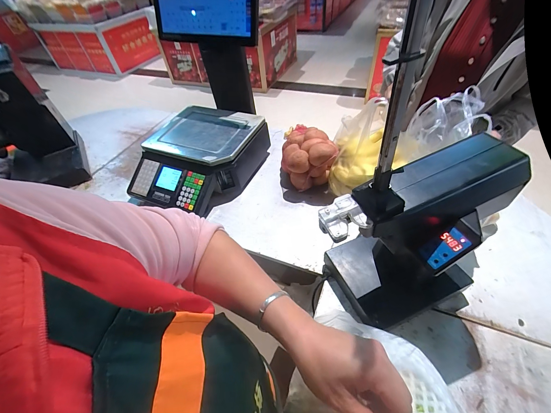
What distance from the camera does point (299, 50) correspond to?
93.92 inches

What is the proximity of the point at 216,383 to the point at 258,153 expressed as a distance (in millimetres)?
763

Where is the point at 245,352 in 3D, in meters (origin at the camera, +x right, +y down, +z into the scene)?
(-0.033, 0.162, 0.281)

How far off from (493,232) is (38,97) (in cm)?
162.2

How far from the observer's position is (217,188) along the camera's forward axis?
84.7 cm

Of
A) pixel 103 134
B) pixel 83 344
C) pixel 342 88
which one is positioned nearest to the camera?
pixel 83 344

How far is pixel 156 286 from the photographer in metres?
0.205

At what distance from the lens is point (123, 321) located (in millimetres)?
171

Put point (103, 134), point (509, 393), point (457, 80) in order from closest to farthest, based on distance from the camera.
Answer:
point (509, 393), point (457, 80), point (103, 134)

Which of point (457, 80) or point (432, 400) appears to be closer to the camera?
point (432, 400)

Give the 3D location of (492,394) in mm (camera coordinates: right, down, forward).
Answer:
(402, 347, 470)

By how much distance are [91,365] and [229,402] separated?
0.127 meters

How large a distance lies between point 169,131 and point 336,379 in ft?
2.929

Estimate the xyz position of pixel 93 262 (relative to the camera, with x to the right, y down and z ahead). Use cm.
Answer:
(-11.9, 3.7, 16.5)

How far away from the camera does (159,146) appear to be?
2.905 ft

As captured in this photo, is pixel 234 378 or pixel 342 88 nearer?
pixel 234 378

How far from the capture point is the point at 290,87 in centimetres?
245.3

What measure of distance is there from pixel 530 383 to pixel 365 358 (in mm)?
506

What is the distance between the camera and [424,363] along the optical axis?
305 millimetres

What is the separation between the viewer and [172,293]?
22.0 centimetres

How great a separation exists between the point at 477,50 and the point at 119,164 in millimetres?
1271

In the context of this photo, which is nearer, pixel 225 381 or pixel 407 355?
pixel 225 381

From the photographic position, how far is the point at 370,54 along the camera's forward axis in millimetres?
2043
